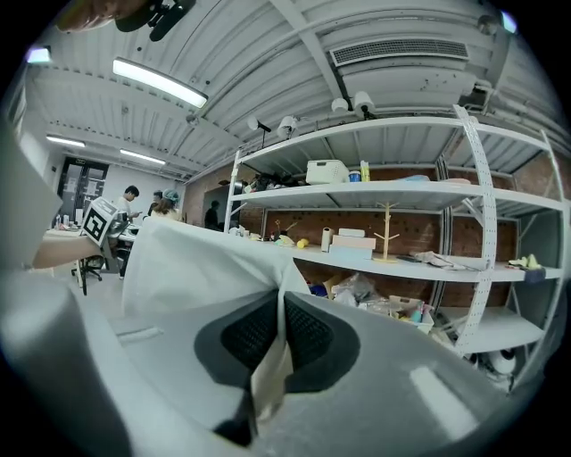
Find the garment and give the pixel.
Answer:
(192,263)

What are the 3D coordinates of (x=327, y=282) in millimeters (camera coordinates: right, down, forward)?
(283, 346, 776)

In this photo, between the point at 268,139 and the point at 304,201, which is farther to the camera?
the point at 268,139

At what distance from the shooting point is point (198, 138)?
2231 millimetres

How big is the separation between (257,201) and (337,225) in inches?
33.23

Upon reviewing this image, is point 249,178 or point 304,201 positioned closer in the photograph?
point 304,201

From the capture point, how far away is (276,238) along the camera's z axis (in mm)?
1172

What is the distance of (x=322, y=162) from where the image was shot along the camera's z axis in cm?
78.2

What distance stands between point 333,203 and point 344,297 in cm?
74.4

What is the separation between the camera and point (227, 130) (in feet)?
6.77

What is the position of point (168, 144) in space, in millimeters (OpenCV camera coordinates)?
(-2669, -1938, 2268)

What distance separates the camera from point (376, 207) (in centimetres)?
106.7

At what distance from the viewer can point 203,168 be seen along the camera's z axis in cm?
352.1

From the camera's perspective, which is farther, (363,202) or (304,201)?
(304,201)

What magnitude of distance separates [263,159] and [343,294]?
1351 mm

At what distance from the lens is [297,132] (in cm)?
107.8

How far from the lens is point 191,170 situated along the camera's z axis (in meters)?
3.64

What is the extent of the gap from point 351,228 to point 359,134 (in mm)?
822
